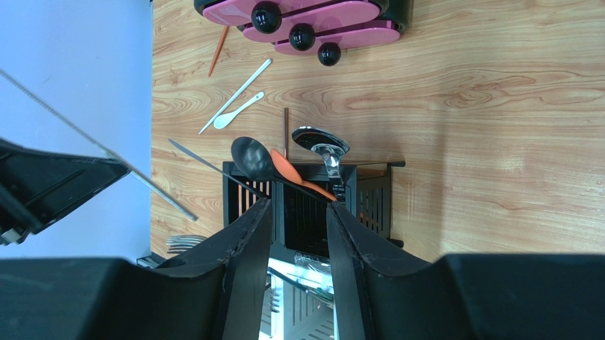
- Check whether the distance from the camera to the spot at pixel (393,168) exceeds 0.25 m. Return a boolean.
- true
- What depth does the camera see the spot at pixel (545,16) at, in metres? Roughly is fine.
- 0.29 m or so.
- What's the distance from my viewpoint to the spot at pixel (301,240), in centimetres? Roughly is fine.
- It's about 34 cm away.
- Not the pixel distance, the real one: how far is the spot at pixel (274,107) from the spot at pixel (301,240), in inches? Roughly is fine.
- Around 10 in.
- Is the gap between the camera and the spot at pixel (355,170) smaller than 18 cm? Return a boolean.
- false
